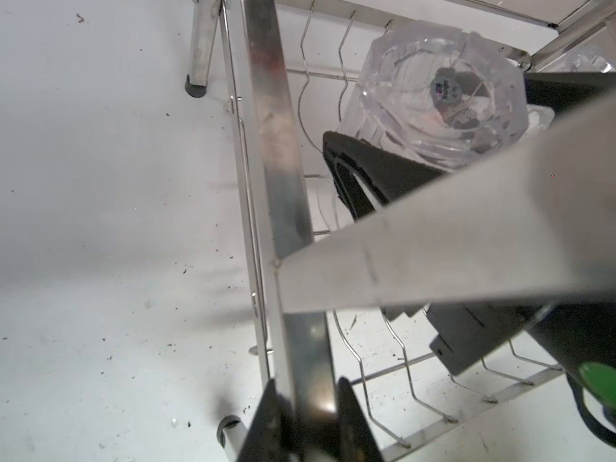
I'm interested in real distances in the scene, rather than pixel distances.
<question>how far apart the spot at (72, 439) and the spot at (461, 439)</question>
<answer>approximately 28.5 centimeters</answer>
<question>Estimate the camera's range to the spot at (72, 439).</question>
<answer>approximately 18.1 centimeters</answer>
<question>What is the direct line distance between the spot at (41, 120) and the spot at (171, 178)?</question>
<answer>approximately 8.9 centimeters</answer>
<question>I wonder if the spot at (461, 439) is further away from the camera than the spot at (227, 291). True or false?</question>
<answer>true</answer>
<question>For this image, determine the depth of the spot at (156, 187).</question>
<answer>approximately 22.5 centimeters</answer>
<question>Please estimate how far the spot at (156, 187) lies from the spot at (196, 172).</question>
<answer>approximately 3.0 centimeters</answer>
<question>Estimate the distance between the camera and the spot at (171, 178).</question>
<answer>approximately 23.0 centimeters</answer>
